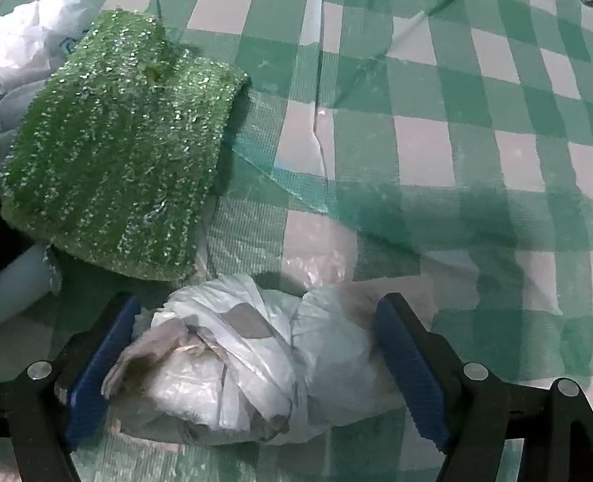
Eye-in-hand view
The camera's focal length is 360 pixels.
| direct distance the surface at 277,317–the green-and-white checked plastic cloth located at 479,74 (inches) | 7 |
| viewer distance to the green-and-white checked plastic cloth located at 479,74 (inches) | 7 |
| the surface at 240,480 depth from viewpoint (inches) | 4 |
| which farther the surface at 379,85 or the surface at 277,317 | surface at 379,85 |
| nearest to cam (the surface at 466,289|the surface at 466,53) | surface at 466,289 |
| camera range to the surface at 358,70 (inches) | 6 |
